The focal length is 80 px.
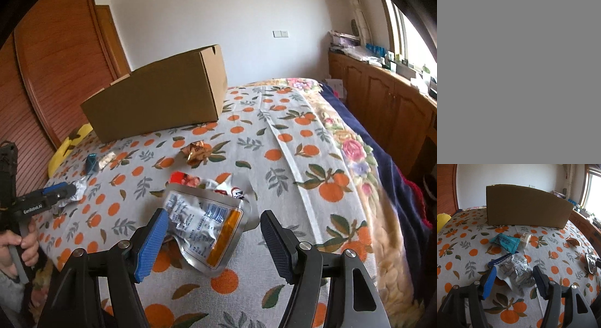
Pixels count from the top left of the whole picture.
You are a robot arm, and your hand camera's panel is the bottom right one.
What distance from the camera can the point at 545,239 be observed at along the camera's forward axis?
0.700 ft

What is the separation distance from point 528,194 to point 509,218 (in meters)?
0.09

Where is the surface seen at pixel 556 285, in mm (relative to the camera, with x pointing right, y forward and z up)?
(39, 67, -41)

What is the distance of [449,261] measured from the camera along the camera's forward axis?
0.367 ft

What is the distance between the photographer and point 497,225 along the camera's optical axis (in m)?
0.23

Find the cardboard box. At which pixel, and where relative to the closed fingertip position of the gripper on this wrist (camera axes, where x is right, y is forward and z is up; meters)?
(527,208), offset (0.031, 0.071, 0.144)

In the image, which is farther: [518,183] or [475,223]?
[518,183]

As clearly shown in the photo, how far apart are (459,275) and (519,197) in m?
0.22

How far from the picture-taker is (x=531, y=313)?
0.270ft

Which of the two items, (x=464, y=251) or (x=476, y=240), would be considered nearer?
(x=464, y=251)

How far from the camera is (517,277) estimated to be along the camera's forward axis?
0.11m

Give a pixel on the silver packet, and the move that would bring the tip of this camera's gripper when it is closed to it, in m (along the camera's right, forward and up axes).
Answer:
(515, 271), offset (0.002, -0.020, 0.000)

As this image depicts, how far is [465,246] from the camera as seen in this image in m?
0.15

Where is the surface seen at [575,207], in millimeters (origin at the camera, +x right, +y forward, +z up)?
(1279, 1238, 865)

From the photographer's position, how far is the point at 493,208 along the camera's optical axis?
0.18m

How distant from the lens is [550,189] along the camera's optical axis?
5.259 feet

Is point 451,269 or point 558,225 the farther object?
point 558,225

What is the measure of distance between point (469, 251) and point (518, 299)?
0.14 m

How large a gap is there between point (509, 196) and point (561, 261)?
0.20 m
